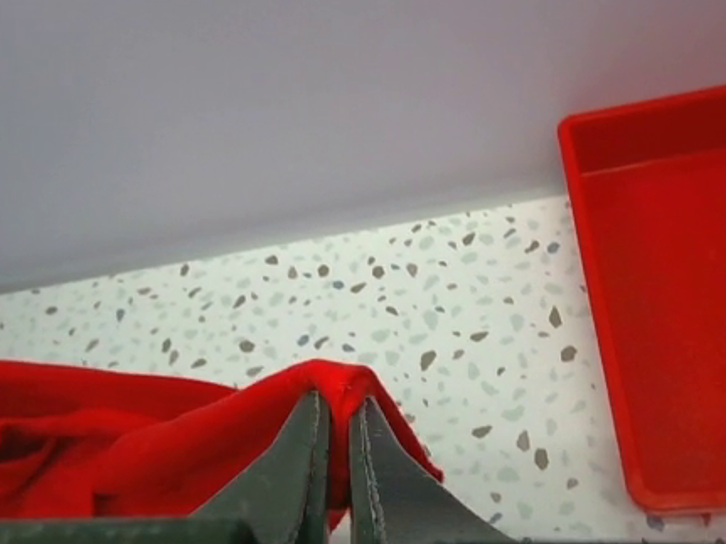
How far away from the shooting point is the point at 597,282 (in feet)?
1.967

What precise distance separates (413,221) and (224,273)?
251mm

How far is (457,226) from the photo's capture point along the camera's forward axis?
0.793 meters

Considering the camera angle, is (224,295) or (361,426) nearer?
(361,426)

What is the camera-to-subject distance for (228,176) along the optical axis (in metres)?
0.820

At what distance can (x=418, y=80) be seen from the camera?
709 millimetres

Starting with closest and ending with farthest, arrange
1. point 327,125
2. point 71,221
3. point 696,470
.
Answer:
point 696,470 → point 327,125 → point 71,221

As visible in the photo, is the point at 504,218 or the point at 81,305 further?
the point at 81,305

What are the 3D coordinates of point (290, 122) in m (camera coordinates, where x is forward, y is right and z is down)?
(0.756, -0.082, -0.167)

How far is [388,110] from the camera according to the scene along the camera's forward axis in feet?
2.428

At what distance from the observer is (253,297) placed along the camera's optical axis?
0.816m

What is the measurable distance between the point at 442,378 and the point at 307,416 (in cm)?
56.4

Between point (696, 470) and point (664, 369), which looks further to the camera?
point (664, 369)

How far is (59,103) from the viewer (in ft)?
2.440

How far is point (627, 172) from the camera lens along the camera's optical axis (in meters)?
0.757

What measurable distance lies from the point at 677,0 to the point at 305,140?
0.396 metres

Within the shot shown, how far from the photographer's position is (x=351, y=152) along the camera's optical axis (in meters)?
0.786

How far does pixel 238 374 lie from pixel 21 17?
1.404 ft

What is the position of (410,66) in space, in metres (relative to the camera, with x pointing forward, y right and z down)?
(0.696, 0.047, -0.209)

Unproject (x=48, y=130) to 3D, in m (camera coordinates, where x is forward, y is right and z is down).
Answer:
(0.772, -0.367, -0.164)

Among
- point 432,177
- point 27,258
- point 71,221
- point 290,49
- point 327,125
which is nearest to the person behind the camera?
point 290,49

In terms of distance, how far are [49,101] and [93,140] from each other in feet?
0.204

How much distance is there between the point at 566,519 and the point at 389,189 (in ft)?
1.447
